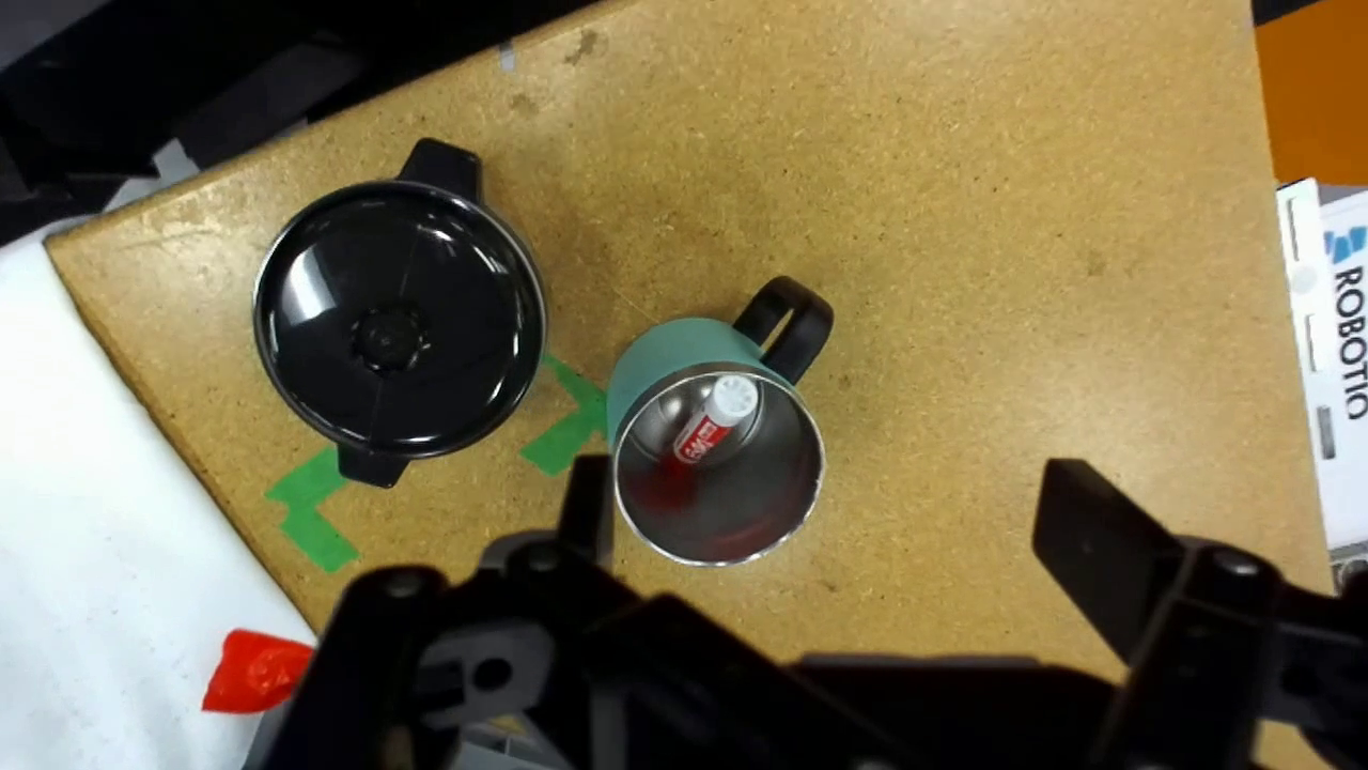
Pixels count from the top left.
**Question:** Width of the black lid please. Answer in cm. Digits only.
**Answer:** 11.7

**Question:** How far does the camera sit from the black lid in cm? Digits only.
**Answer:** 31.8

